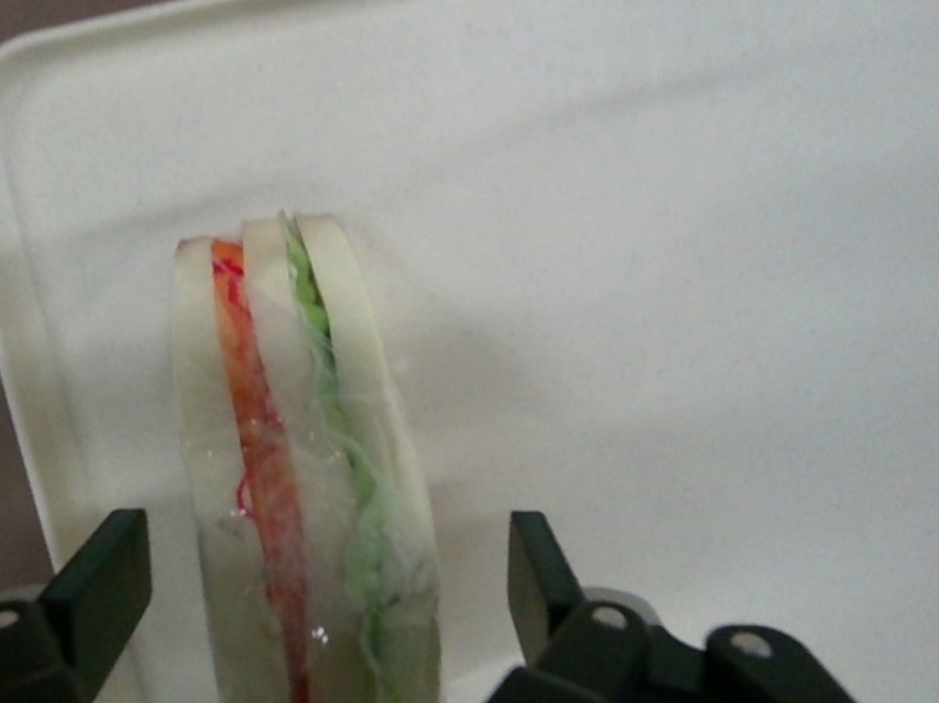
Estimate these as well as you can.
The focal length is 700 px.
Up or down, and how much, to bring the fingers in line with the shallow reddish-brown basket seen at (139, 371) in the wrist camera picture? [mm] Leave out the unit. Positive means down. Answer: Not in this picture
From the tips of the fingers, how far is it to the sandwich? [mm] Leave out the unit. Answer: 26
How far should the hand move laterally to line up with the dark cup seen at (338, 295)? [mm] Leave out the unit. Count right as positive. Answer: Not in this picture
